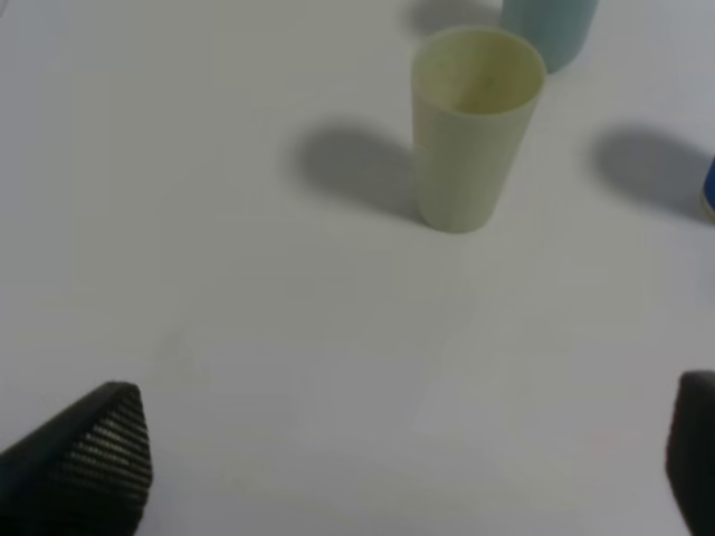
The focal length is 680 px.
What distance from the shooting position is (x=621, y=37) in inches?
19.16

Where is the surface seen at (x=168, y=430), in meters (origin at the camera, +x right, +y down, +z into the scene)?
(-0.085, 0.069, 0.298)

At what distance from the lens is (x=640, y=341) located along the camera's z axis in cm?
33.1

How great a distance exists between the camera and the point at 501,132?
296 mm

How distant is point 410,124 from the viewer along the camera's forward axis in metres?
0.43

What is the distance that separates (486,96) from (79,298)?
226 millimetres

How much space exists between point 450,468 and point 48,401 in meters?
0.18

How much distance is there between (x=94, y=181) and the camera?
0.39 meters

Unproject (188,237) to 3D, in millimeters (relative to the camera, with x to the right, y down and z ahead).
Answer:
(-95, -19, 368)

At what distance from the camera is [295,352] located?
324 mm

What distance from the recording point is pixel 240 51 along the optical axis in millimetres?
471

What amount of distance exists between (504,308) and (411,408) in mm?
74

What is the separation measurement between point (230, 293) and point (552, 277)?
16.7 cm

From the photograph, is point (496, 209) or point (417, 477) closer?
point (417, 477)

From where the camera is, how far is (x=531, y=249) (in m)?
0.37

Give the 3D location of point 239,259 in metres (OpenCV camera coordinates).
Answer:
(-0.066, -0.007, 0.358)

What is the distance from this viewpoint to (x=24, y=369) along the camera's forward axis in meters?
0.32

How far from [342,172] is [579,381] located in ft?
0.58

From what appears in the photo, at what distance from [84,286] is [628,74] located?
367mm

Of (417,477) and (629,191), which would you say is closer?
(417,477)
